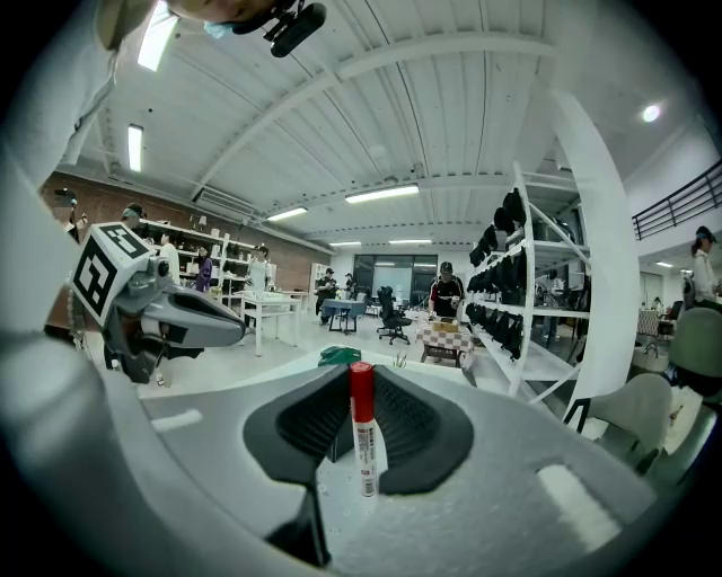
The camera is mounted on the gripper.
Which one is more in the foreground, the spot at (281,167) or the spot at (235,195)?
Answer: spot at (281,167)
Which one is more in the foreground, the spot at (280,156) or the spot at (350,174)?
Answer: spot at (280,156)
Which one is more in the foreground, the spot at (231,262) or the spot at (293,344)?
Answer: spot at (293,344)
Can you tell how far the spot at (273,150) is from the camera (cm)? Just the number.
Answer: 188
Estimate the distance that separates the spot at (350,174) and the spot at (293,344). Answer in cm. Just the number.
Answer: 290
